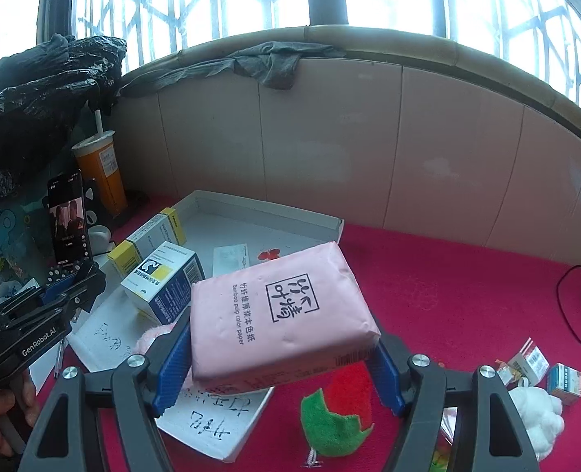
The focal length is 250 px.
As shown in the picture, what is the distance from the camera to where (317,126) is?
324 millimetres

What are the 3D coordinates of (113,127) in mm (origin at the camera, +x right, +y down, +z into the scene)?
(-380, -240, 404)

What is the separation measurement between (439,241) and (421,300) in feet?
0.456

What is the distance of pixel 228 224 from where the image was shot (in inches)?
15.22

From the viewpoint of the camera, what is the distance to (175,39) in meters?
0.461

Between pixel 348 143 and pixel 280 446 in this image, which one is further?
pixel 348 143

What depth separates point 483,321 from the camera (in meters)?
0.225

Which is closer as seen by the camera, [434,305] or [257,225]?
[434,305]

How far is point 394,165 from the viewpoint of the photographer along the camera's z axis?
0.322 metres

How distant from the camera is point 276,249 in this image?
33.5cm

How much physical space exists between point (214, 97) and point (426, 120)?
309 millimetres

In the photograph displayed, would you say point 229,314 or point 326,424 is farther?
point 326,424

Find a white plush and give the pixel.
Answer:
[538,416]

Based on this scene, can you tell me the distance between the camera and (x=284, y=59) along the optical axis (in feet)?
0.890

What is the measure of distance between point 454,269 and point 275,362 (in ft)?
1.072

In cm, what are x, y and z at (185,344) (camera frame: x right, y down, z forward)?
(-4.2, 4.4, 8.8)

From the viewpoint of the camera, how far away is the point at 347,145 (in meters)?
0.328

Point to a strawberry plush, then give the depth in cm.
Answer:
[338,411], 13.3 cm

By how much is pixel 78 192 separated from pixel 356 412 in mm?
415
